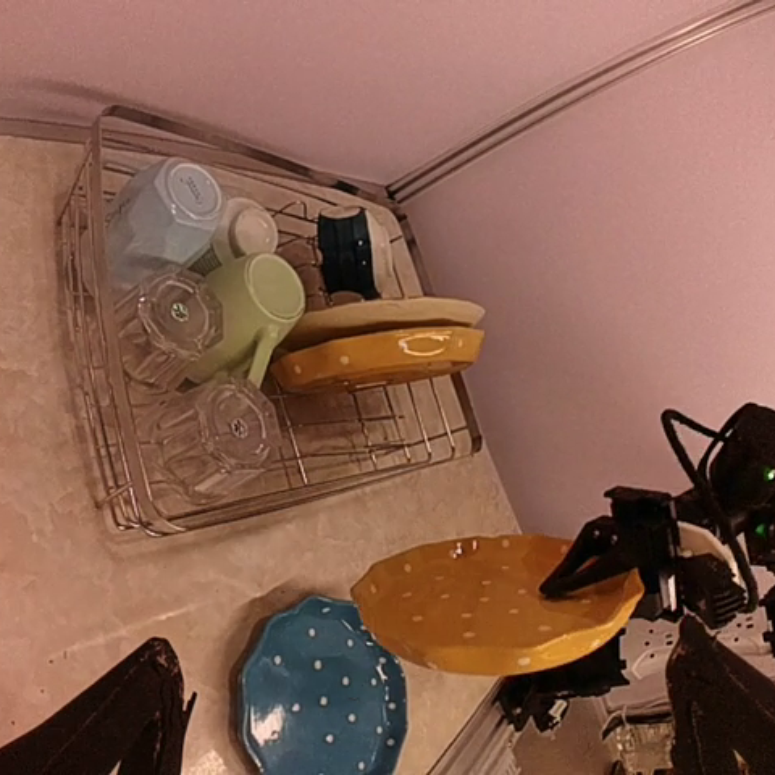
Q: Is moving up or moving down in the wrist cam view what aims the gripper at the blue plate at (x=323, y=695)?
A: down
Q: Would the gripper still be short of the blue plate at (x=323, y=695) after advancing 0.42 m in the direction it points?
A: no
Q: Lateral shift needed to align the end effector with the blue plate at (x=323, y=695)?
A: left by 0.081 m
